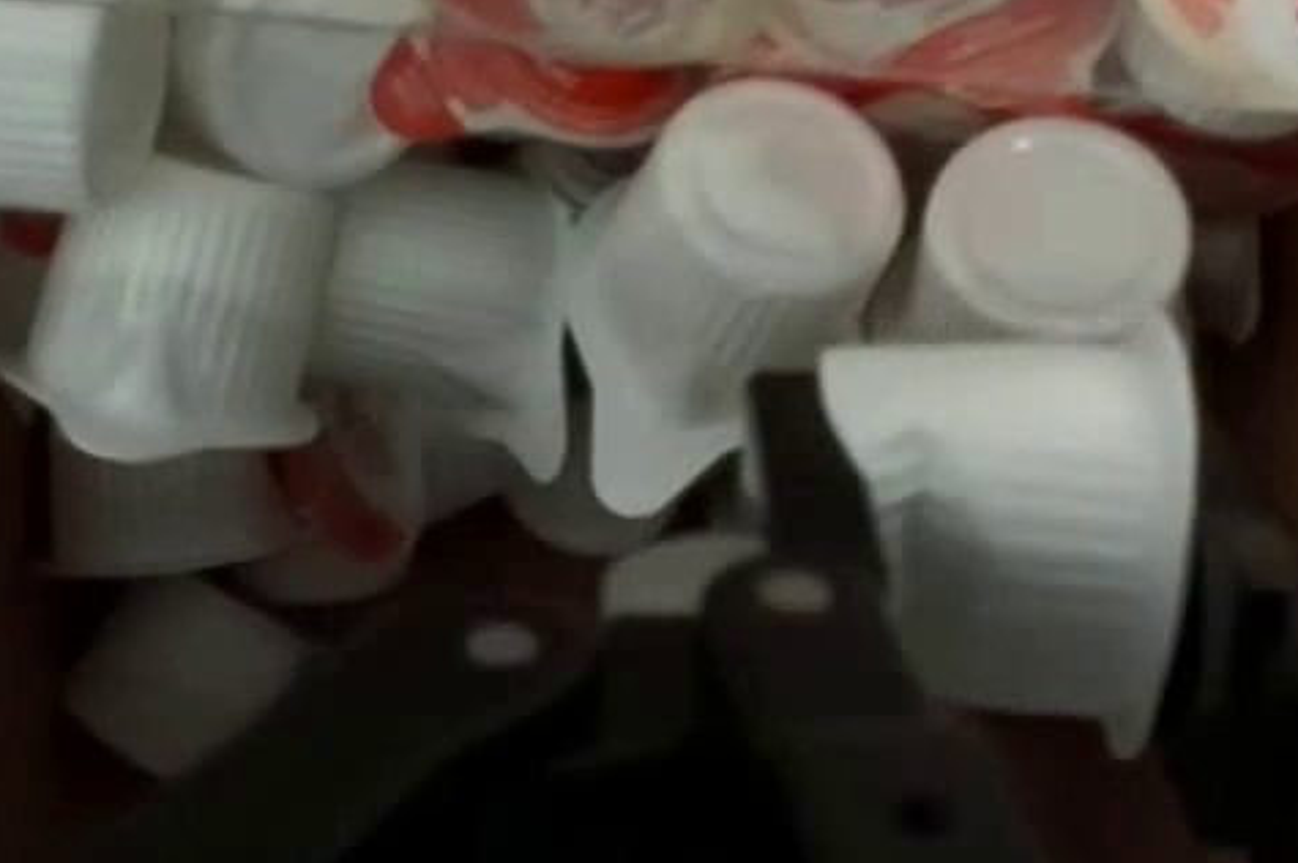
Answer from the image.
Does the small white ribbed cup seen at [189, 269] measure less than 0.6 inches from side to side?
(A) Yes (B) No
(B) No

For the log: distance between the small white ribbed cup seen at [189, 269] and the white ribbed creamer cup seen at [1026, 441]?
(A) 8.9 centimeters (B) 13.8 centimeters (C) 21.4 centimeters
(A) 8.9 centimeters

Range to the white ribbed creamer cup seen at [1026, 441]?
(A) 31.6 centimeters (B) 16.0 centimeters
(B) 16.0 centimeters

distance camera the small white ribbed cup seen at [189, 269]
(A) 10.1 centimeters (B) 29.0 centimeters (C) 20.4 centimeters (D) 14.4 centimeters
(C) 20.4 centimeters

